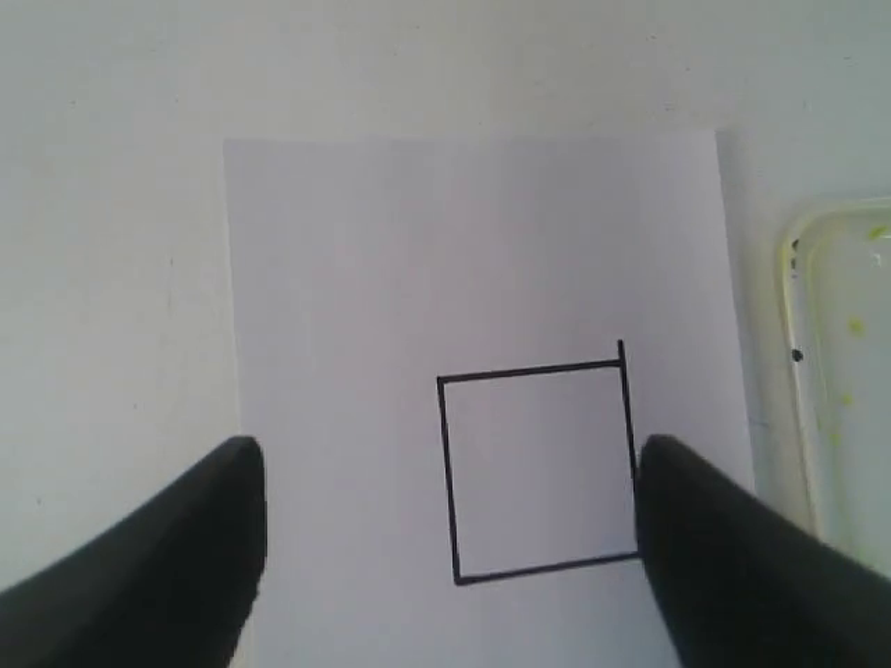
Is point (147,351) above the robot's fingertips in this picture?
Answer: Yes.
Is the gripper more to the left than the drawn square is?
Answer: Yes.
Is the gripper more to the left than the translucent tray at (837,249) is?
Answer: Yes.
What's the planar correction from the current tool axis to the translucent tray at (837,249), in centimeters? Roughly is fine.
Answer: Right: 19 cm, then down: 2 cm.
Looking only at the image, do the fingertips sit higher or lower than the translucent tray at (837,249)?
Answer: Lower.
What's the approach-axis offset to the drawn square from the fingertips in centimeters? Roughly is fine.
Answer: 15 cm.
